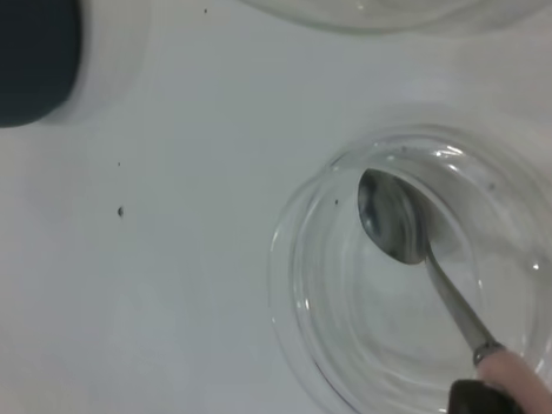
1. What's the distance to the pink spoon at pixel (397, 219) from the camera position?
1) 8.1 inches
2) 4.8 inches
1
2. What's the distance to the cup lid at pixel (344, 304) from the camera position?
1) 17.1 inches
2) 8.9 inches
2
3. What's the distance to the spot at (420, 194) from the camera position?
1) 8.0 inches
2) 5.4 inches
1
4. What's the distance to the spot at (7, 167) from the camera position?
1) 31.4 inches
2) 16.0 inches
2
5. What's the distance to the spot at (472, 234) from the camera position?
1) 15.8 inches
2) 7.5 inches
2
